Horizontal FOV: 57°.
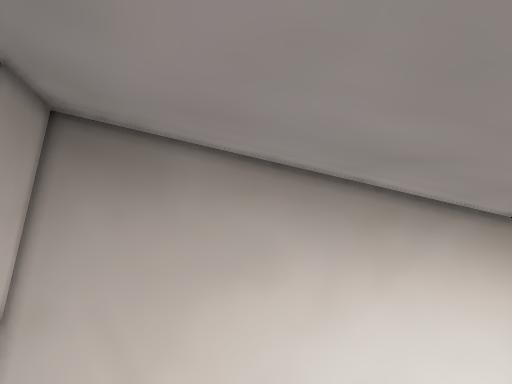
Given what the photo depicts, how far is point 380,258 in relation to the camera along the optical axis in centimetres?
136.9

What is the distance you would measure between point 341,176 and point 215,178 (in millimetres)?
356

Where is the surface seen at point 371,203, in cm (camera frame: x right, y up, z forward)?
(33.8, -3.4, 136.6)

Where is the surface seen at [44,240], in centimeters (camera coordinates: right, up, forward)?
(-52.7, -12.1, 116.3)

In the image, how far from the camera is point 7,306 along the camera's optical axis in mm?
1141

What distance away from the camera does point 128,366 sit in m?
1.20

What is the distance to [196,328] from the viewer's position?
1243mm

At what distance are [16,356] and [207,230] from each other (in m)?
0.56

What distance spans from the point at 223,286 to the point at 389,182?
52.7 centimetres

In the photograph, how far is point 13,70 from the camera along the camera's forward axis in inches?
32.14

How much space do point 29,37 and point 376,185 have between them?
1.01 meters

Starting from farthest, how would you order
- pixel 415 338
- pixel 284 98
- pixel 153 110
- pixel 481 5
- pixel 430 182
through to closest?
1. pixel 415 338
2. pixel 430 182
3. pixel 153 110
4. pixel 284 98
5. pixel 481 5

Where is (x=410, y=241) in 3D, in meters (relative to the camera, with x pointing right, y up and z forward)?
(0.461, -0.148, 1.392)

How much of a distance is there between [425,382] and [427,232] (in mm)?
447

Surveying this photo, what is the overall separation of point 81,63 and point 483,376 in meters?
1.43

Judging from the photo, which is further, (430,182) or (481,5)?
(430,182)

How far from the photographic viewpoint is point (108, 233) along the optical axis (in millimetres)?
1198

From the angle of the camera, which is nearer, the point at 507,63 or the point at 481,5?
the point at 481,5

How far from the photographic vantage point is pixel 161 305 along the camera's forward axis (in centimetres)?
122.4

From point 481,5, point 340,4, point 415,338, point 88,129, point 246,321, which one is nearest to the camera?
point 481,5

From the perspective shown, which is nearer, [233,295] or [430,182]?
[430,182]

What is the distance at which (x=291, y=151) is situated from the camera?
3.523ft

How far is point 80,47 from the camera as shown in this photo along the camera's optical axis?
0.61 meters
